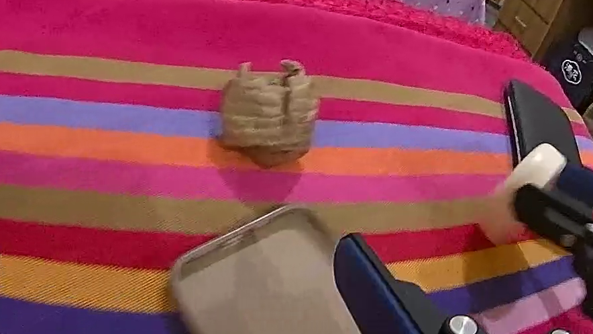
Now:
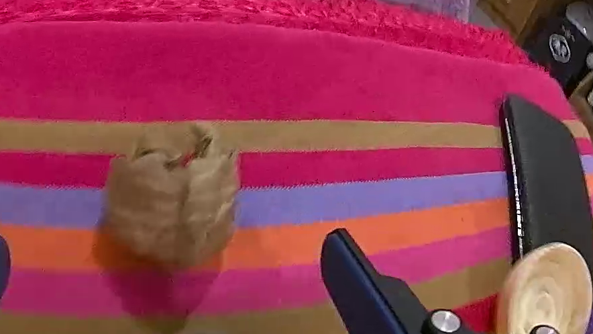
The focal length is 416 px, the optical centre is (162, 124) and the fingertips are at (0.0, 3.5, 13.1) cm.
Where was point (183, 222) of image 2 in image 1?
[286, 117]
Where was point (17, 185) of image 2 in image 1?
[139, 106]
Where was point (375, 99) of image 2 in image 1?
[406, 71]
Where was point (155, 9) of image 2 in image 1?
out of view
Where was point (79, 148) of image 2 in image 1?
[187, 83]
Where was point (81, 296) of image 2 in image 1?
[202, 185]
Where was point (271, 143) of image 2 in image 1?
[331, 92]
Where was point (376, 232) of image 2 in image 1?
[411, 160]
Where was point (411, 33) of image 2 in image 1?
[432, 28]
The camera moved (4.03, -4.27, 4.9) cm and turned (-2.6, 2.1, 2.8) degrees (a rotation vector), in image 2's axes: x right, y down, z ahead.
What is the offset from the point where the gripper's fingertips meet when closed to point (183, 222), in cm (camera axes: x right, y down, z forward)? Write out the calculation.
Same point in image 1: (286, 117)
Lens distortion: small
Corrected for the turn = (286, 117) rotated by (2.6, -2.1, -2.8) degrees = (269, 93)
Disparity in y = 93 - 222 = -129 px
Pixels from centre = 93 - 124 = -31 px
Depth = (focal length * move down - pixels from centre * move ahead) / disparity = (416 * (-4.27) - (-31) * 4.9) / (-129) = (-1776.32 - (-151.9)) / (-129) = -1624.42 / (-129) = 12.6 cm
Right of the camera = (x - centre x) * depth / focal length = (183 - 162) * 12.6 / 416 = 0.6 cm
Down from the camera = (y - centre y) * depth / focal length = (222 - 124) * 12.6 / 416 = 3.0 cm
Offset = (right, down, depth) - fingertips = (0.6, 3.0, 12.6) - (0.0, 3.5, 13.1) = (0.6, -0.5, -0.5) cm
Between the fingers? yes
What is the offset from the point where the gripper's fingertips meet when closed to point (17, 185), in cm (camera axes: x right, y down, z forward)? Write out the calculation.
Same point in image 1: (139, 106)
Lens distortion: too large to triangulate
Depth ≈ 16.1 cm
Right of the camera ≈ -5.9 cm
Down from the camera ≈ 2.5 cm
Offset = (right, down, depth) - fingertips = (-5.9, 2.5, 16.1) - (0.0, 3.5, 13.1) = (-5.9, -1.0, 3.0) cm
Between the fingers? no
